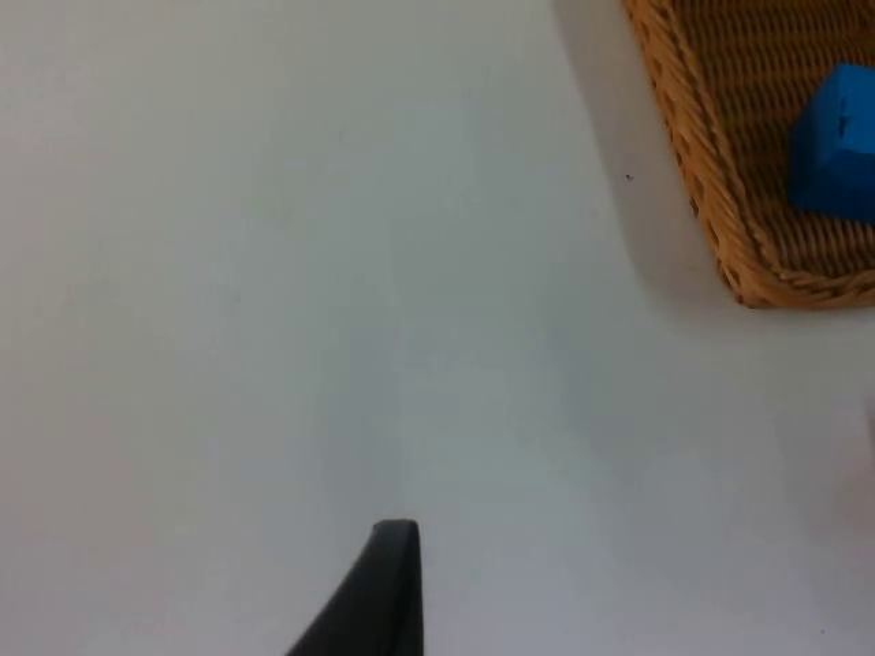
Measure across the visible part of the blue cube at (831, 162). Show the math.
Real size ≈ 7.0 cm
Endpoints: (831, 70), (831, 216)
Apparent size = 216 - 70 = 146 px
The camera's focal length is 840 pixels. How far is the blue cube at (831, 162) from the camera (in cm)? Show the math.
Depth = focal length × real size / apparent size = 840 × 7.0 / 146 = 40.3 cm
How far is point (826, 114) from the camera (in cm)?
40.0
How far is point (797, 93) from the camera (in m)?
0.46
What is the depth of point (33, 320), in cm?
38.9
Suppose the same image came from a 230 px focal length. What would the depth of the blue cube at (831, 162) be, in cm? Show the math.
Depth = focal length × real size / apparent size = 230 × 7.0 / 146 = 11.0 cm
